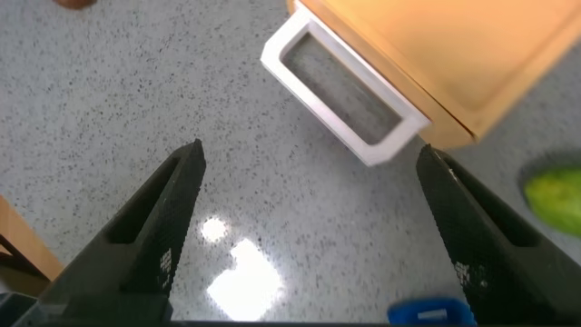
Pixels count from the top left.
Input: Along whichever side is longest, how long is the handle at column 303, row 23, in cm? Roughly is fine. Tell me briefly.
Output: About 15 centimeters, I think.
Input: How far does the handle at column 303, row 23 lie from the point of view of this shot, in cm? Roughly is fine. Tell me briefly.
Output: 25 centimeters, roughly.
Input: need width of the handle at column 303, row 23
Measure in cm. Roughly is fine. Tell me briefly.
Output: Somewhere near 6 centimeters.
